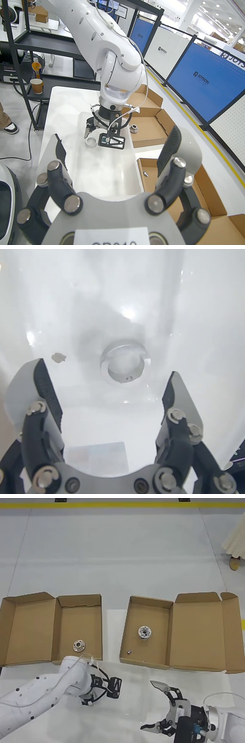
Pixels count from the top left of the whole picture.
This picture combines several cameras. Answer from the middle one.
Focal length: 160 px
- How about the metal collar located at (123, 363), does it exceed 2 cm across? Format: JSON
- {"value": true}
